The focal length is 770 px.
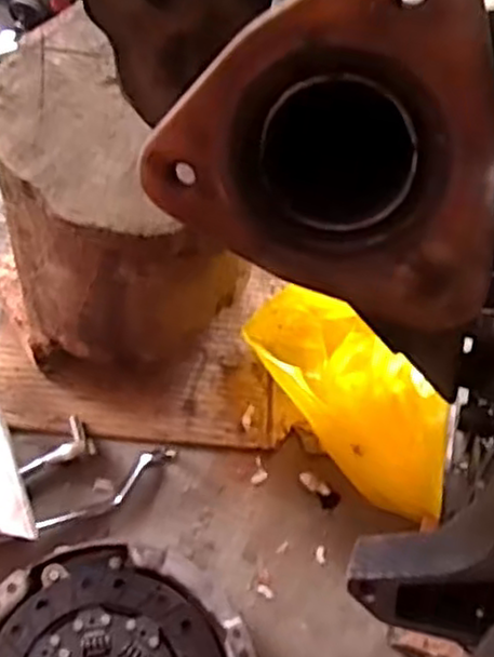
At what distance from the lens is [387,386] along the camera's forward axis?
676 mm

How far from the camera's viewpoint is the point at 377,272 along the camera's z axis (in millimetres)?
284

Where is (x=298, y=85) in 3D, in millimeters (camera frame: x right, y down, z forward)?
(17, -82, 259)

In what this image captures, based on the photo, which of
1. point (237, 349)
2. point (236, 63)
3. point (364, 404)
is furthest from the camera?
point (237, 349)

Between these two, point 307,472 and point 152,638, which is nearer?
point 152,638

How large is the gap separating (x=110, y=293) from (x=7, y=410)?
0.722 feet

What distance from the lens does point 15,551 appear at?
2.138 feet

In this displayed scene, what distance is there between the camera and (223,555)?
0.69 meters

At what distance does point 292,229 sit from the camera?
285 mm

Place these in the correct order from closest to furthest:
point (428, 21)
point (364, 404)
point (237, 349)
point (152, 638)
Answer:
1. point (428, 21)
2. point (152, 638)
3. point (364, 404)
4. point (237, 349)

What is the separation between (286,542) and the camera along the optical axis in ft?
2.30

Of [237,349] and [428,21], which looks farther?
[237,349]

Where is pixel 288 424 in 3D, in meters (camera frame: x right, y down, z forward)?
(0.039, 0.092, 0.742)

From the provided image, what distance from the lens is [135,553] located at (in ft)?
2.12

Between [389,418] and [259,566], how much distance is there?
17.6 cm

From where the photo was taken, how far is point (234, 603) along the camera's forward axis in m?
0.67

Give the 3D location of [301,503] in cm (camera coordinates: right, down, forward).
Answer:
(5.0, 16.2, 71.7)

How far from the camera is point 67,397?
73.2cm

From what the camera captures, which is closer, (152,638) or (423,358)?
(423,358)

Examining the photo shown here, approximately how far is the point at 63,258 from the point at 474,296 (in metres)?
0.34

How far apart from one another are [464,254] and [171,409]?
1.654 feet

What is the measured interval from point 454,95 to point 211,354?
54.0cm

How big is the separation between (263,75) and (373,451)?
1.562 ft
